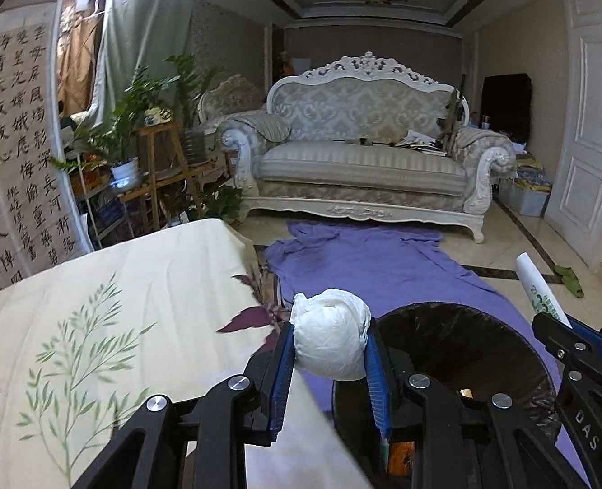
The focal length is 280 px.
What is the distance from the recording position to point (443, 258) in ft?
4.492

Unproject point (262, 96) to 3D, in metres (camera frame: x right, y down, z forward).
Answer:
(-0.643, -2.315, 3.871)

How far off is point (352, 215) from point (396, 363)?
1.634 metres

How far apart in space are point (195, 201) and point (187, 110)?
50.0 centimetres

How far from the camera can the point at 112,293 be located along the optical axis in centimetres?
28.4

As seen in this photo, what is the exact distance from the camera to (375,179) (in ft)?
4.960

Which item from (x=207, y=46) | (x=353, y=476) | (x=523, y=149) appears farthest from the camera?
(x=207, y=46)

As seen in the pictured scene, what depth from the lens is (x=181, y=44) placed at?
1.401 metres

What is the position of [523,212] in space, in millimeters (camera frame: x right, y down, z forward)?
(2011, -334, 1923)

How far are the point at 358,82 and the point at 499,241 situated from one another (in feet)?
5.317

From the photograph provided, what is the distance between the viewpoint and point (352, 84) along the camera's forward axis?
1.943m

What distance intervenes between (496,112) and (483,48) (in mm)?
1525

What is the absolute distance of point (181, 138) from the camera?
1.284m

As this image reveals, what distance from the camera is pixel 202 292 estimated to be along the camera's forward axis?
0.279m

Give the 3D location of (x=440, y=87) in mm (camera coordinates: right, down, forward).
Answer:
(1089, -1308, 1788)

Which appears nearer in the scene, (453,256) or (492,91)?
(453,256)

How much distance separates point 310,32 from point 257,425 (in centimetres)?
611.4

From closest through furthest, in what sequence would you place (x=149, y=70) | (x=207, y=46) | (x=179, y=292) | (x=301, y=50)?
(x=179, y=292)
(x=149, y=70)
(x=207, y=46)
(x=301, y=50)

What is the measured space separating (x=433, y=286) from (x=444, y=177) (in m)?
0.653

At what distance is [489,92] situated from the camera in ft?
9.348

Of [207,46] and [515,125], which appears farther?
[207,46]

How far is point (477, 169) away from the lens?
4.416 feet

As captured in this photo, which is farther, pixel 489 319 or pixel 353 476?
pixel 489 319
